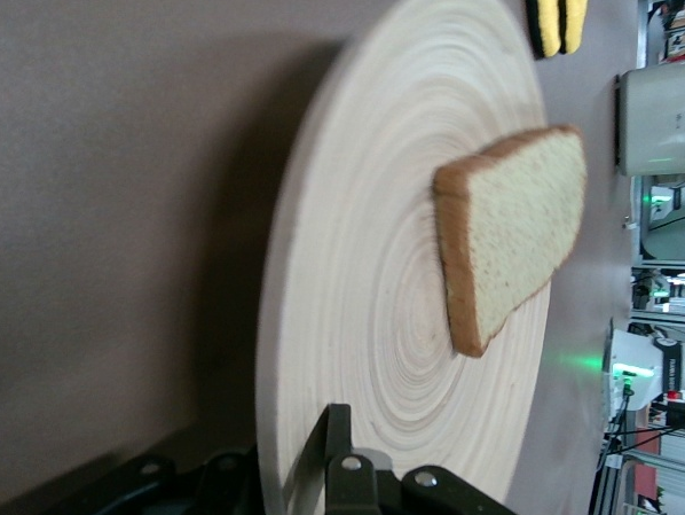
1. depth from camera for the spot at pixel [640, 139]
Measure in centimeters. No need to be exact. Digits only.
103
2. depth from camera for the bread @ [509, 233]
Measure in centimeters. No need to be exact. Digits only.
26
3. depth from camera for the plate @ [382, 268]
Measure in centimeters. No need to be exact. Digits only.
20
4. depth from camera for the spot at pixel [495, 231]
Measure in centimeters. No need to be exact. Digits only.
25
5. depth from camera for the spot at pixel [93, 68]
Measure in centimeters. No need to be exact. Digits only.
11
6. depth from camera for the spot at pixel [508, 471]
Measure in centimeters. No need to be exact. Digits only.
31
